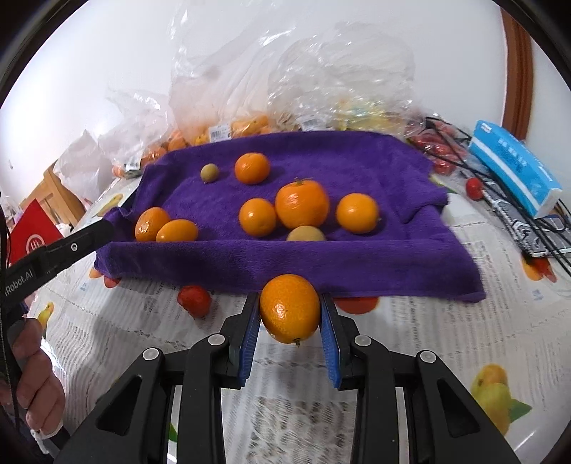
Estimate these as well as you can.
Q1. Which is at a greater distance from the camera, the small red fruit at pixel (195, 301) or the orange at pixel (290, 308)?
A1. The small red fruit is the more distant one.

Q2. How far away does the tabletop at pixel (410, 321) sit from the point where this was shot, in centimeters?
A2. I'd estimate 12.4 cm.

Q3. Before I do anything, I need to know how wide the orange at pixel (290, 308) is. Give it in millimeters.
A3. That'd be about 30 mm.

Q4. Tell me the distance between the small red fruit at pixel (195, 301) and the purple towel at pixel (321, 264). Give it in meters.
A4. About 0.087 m, straight-line.

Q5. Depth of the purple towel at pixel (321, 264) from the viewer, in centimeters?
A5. About 13.3 cm from the camera.

